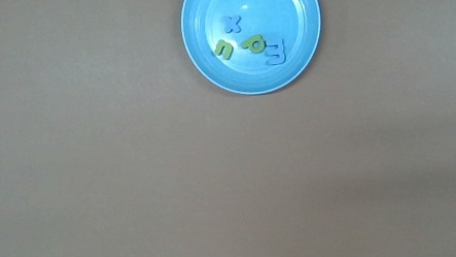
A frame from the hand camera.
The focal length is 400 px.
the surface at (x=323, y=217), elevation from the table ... 0.00 m
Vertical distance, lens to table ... 0.61 m
